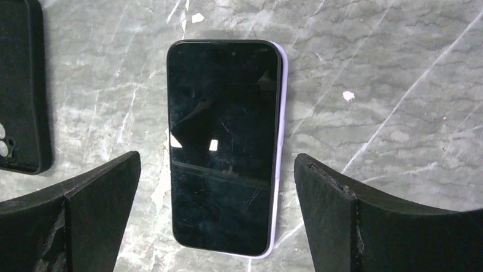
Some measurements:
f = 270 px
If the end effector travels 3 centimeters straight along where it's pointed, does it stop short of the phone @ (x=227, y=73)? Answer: yes
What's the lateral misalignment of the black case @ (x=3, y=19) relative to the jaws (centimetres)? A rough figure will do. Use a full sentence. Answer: Lining my fingers up with the black case takes a sideways move of 18 centimeters left.
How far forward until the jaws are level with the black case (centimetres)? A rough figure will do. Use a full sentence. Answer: Counting only the direction the gripper points, the black case is ahead of the jaw tips by 13 centimeters.
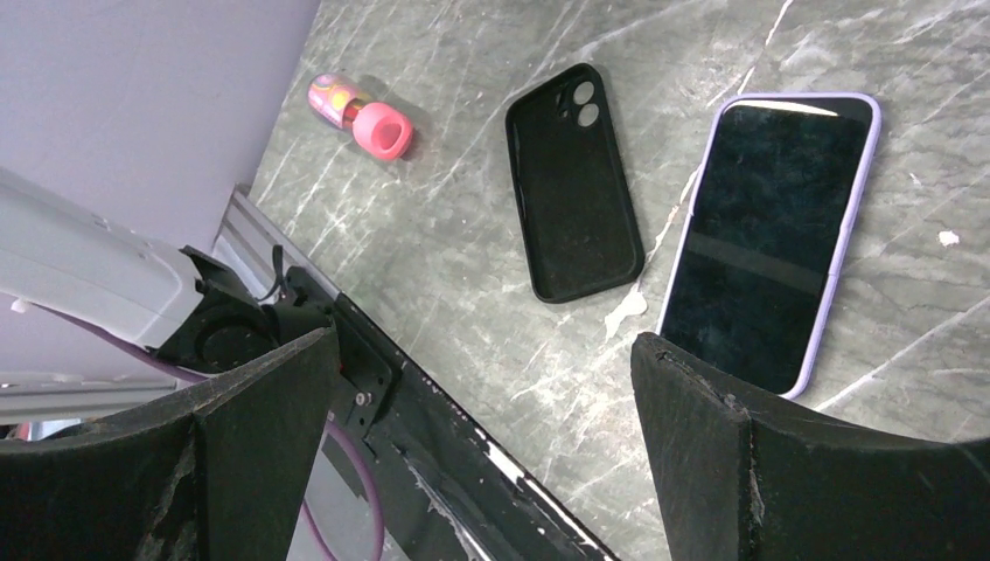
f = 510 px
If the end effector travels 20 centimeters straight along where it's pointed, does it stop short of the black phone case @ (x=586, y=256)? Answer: no
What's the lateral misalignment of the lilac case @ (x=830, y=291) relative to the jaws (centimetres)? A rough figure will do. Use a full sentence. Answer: Lining my fingers up with the lilac case @ (x=830, y=291) takes a sideways move of 16 centimeters right.
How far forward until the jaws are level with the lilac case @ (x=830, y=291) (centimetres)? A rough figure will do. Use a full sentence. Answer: Counting only the direction the gripper points, the lilac case @ (x=830, y=291) is ahead of the jaw tips by 6 centimeters.
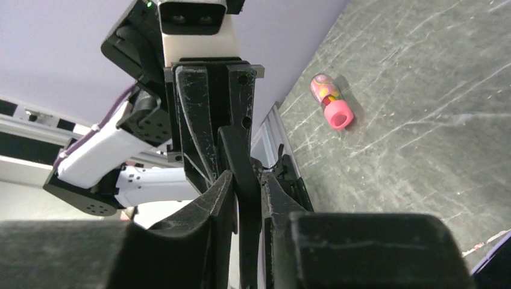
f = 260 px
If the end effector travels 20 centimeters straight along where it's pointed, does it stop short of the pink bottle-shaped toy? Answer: yes
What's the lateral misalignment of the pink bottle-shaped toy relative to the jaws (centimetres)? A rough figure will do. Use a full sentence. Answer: Lining my fingers up with the pink bottle-shaped toy takes a sideways move of 12 centimeters right.
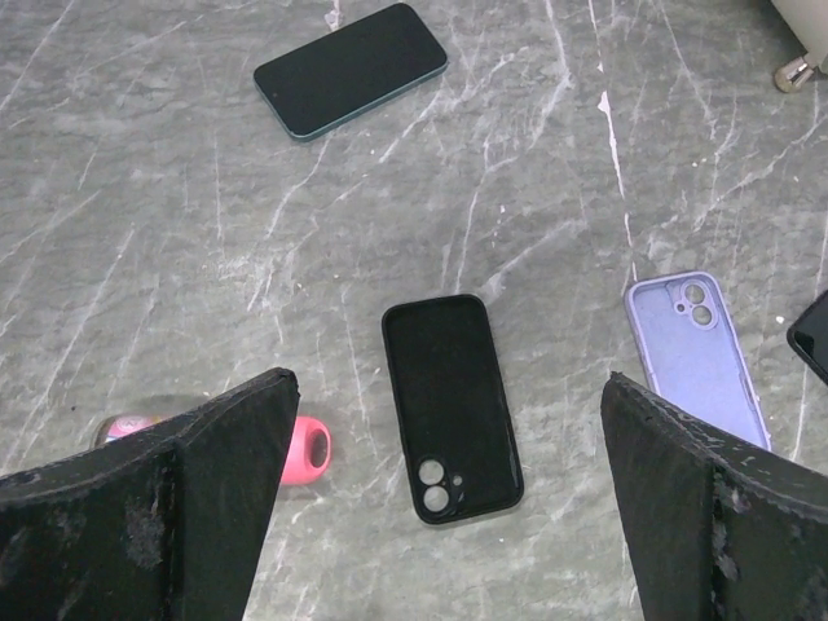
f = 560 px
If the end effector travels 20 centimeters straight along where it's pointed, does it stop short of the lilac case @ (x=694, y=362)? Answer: no
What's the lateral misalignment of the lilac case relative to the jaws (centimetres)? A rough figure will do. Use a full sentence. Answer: Lining my fingers up with the lilac case takes a sideways move of 18 centimeters right.
